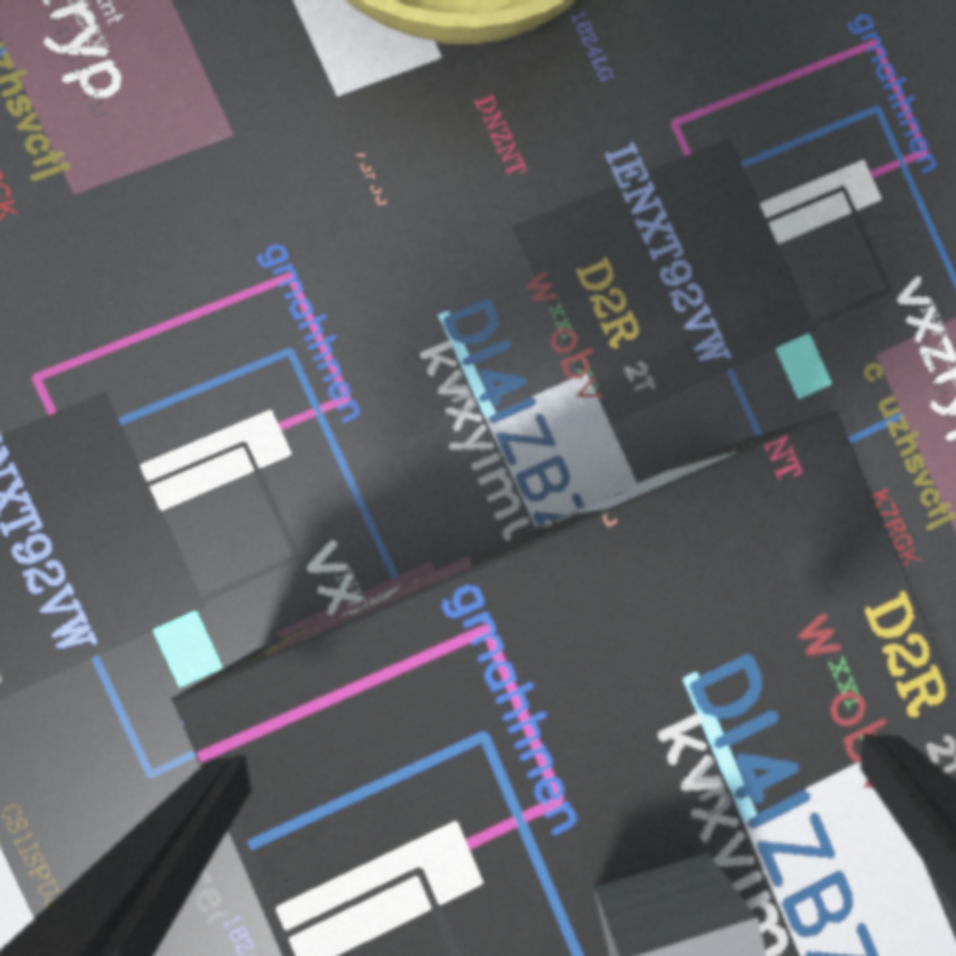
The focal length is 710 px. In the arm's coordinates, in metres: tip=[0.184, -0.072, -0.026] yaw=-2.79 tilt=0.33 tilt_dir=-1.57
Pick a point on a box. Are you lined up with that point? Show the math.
Box: pixel (609, 746)
Going straight down, the gripper lands at: (534, 709)
Gap right in the image ≈ 0.014 m
Gap up in the image ≈ -0.008 m
Image right, in the arm's axes = (cos(yaw), sin(yaw)) = (cos(-2.79), sin(-2.79)) = (-0.939, -0.344)
Image up, in the arm's axes = (-sin(yaw), cos(yaw)) = (0.344, -0.939)
Move = gap right × image right + gap up × image up = 0.014 × (-0.939, -0.344) + (-0.008) × (0.344, -0.939) = (-0.016, 0.003) m
New position = tip + move = (0.184, -0.072) + (-0.016, 0.003) = (0.168, -0.069) m
Length of the move = √((-0.016)² + 0.003²) = 0.016 m
Lined up (within 0.02 m)? 0.016 < 0.02, so yes
